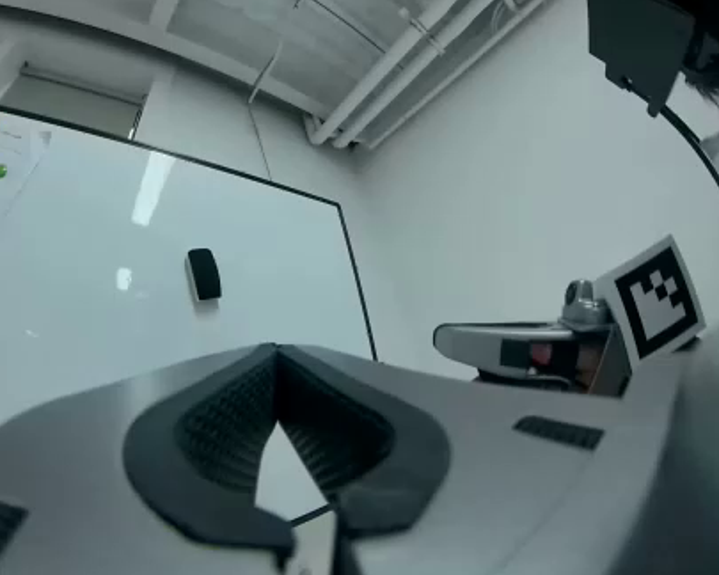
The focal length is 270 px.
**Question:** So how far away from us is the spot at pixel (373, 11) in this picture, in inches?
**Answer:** 45.0

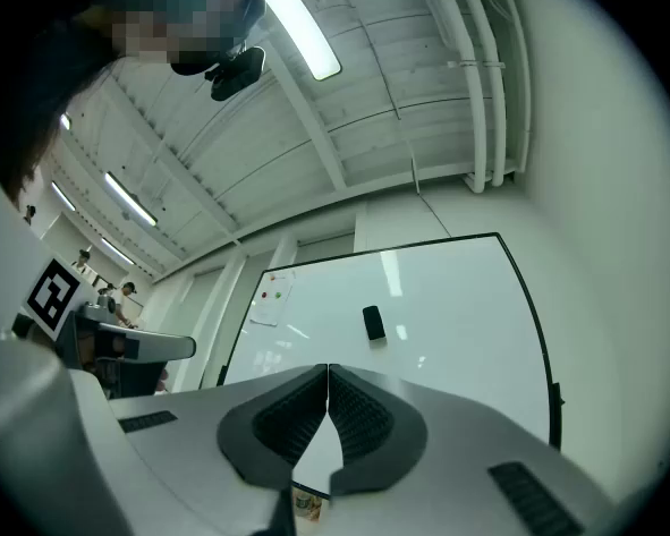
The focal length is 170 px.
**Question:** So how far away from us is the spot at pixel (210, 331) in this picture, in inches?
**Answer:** 65.9

